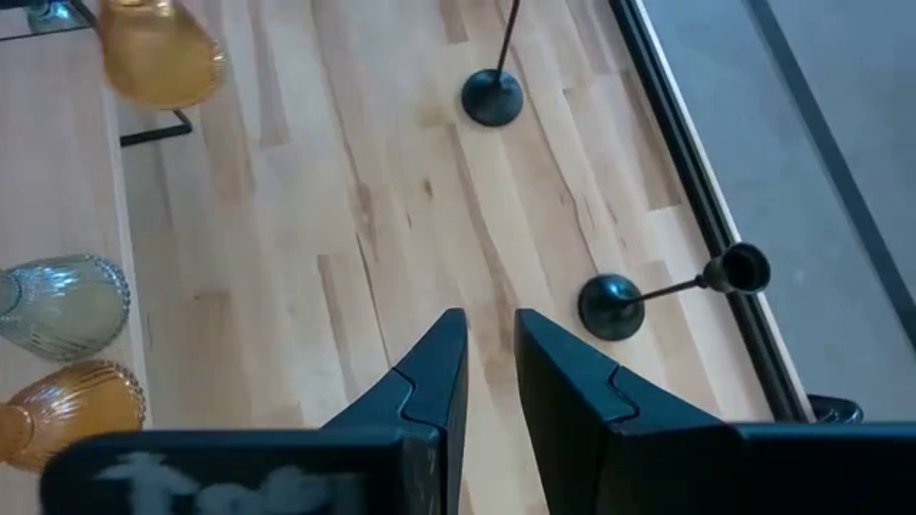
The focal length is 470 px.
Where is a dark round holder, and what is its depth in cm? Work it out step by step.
Position in the image: (491, 92)
Endpoints: (471, 76), (513, 118)
Size in pixels = √((513 − 471)² + (118 − 76)²) = 59 px
Physical size ≈ 6.5 cm
Depth = focal length × physical size / size in pixels = 470 × 6.5 / 59 = 51.8 cm
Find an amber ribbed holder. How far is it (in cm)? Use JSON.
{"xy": [163, 56], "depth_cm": 26.6}
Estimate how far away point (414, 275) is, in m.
0.472
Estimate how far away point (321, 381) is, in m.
0.441
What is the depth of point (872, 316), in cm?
138.7
